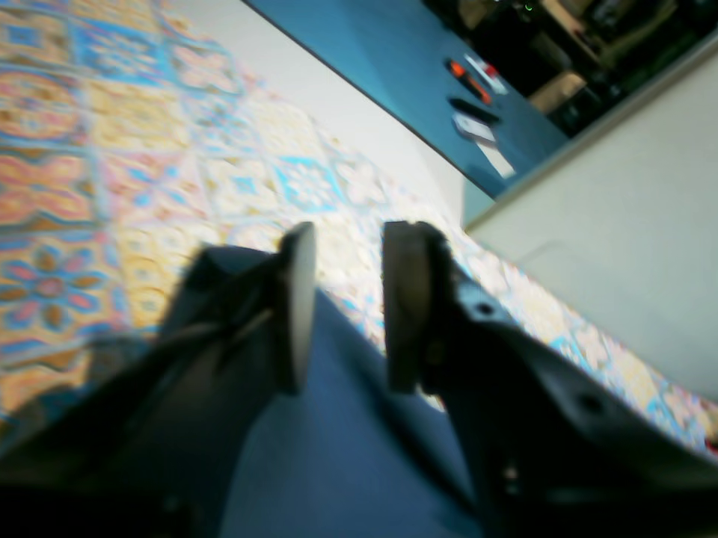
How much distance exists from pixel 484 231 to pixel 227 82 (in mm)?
420

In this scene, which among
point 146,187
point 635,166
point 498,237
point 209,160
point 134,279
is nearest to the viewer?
point 134,279

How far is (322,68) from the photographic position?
0.657 metres

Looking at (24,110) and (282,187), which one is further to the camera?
(282,187)

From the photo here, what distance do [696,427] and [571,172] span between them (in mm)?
593

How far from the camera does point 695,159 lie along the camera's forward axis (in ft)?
1.592

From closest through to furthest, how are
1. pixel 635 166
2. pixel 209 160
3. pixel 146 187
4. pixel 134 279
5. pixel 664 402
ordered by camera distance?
pixel 134 279 → pixel 146 187 → pixel 209 160 → pixel 635 166 → pixel 664 402

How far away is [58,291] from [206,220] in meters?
0.137

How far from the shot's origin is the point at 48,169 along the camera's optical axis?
339 millimetres

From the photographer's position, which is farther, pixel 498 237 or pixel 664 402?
pixel 664 402

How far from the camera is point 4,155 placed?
1.067ft

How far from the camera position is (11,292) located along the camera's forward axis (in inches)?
10.98

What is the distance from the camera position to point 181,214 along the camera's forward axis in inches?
15.04

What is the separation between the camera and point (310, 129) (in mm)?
555

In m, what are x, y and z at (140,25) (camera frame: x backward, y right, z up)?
(-0.488, -0.262, 0.293)

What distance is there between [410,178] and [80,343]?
486 millimetres

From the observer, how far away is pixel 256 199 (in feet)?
1.445

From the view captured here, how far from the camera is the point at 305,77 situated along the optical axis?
0.617 meters

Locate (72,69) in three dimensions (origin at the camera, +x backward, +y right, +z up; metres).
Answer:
(-0.403, -0.284, 0.199)

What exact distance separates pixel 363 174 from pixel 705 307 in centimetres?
57.7

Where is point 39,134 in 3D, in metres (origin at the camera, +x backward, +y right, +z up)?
(-0.350, -0.275, 0.116)

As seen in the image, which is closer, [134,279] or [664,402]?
[134,279]

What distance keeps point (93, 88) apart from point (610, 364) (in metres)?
0.827
